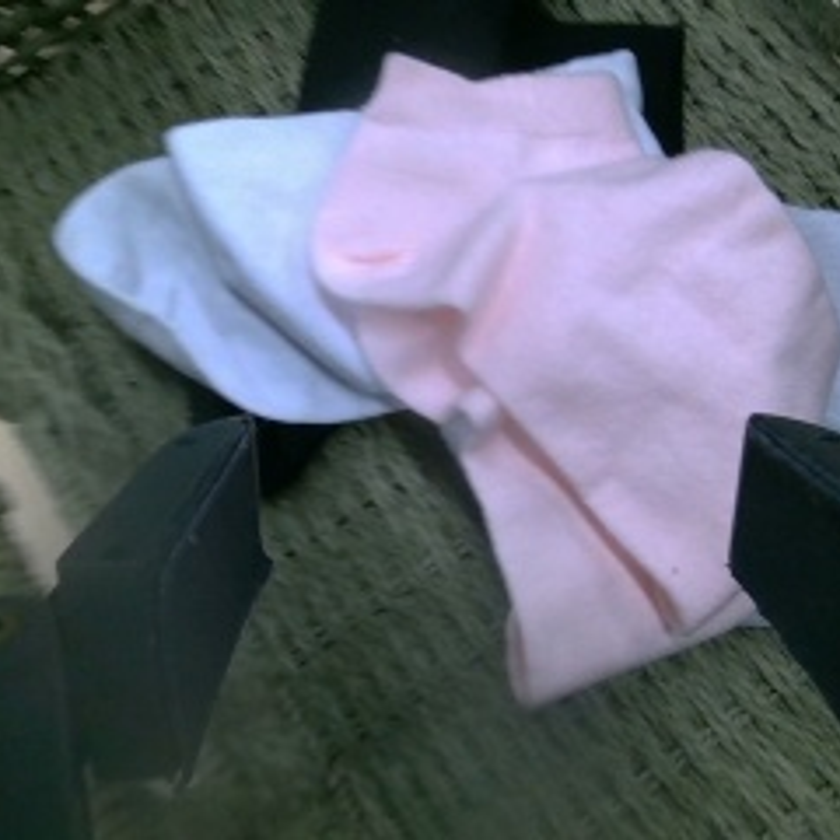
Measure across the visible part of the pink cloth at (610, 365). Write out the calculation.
Physical span ≈ 14.8 cm
Edges: (479, 86), (733, 625)
Apparent span = sqrt((733 - 479)^2 + (625 - 86)^2) = 596 px
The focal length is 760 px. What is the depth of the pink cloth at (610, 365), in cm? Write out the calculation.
Distance = focal length * physical span / apparent span = 760 * 14.8 / 596 = 18.9 cm
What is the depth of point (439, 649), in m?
0.20
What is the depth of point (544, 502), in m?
0.17
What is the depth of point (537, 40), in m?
0.23
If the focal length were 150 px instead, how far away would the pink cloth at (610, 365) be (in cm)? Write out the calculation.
Distance = focal length * physical span / apparent span = 150 * 14.8 / 596 = 3.7 cm
